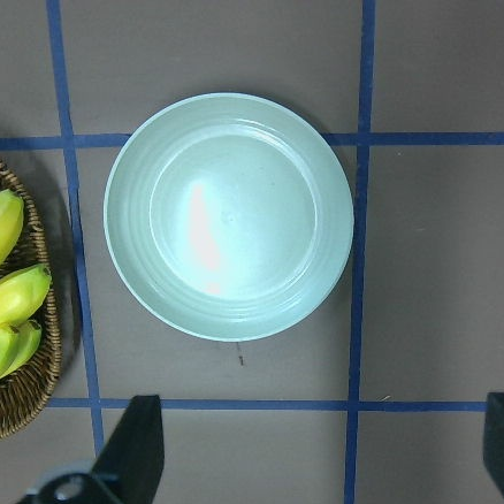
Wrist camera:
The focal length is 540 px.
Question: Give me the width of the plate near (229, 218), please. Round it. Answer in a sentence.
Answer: The plate near (229, 218) is roughly 20 cm across.

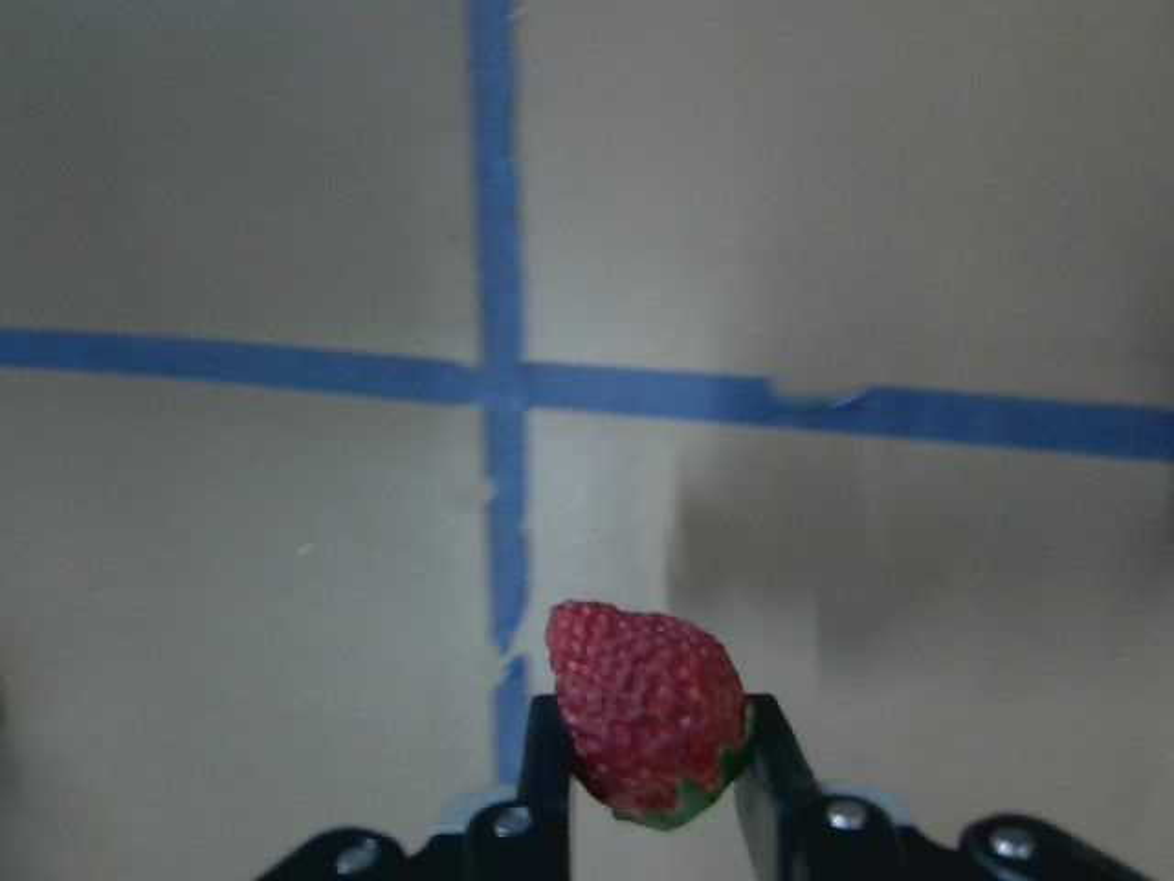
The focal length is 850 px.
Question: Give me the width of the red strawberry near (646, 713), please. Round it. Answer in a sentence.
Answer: The red strawberry near (646, 713) is roughly 3 cm across.

